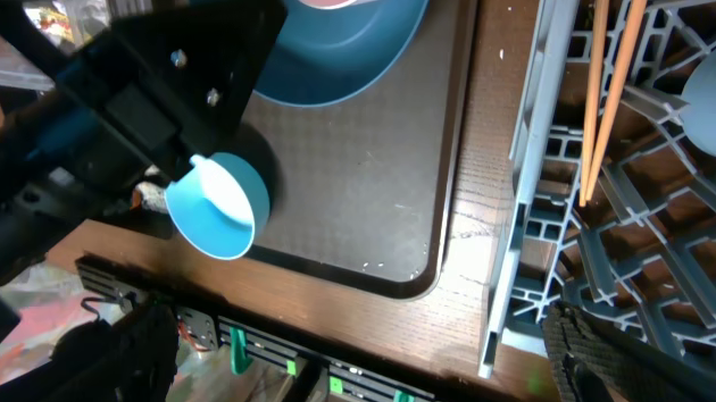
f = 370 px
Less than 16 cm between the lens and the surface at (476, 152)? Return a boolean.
False
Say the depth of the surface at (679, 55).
22.1 cm
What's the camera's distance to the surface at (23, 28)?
15.1 cm
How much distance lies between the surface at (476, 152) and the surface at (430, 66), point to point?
7.9 cm
